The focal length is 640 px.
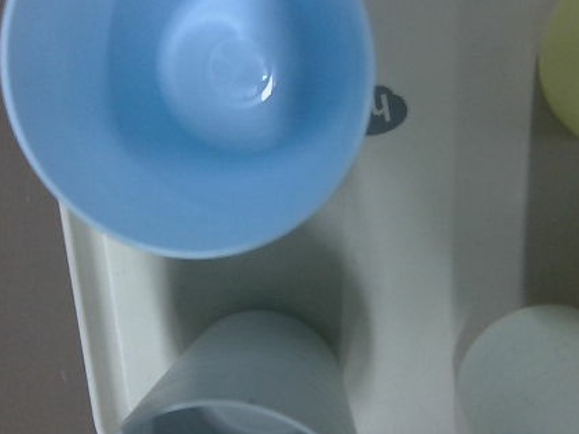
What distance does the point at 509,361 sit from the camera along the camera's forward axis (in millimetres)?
208

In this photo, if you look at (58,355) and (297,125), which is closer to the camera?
(297,125)

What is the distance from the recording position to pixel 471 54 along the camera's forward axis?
8.19 inches

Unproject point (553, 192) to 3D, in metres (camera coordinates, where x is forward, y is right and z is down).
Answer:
(0.218, 0.089, -0.008)

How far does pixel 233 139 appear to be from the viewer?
8.47 inches

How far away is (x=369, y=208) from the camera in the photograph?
0.731 ft

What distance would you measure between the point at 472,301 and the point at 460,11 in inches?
3.90

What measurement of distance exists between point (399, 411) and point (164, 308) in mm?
97

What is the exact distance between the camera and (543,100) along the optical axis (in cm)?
21.0

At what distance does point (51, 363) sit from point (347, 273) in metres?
0.122

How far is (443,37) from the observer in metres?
0.207

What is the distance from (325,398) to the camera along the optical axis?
18.4cm

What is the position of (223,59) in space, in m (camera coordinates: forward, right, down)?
(0.210, -0.022, -0.052)

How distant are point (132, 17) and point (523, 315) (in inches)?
6.45

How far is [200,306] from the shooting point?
0.774 ft

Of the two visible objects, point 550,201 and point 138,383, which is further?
point 138,383

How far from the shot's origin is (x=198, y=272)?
233 millimetres

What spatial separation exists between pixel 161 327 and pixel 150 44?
0.340 ft

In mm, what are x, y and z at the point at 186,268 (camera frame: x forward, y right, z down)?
(233, -38, 19)

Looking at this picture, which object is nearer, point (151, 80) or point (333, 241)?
point (151, 80)
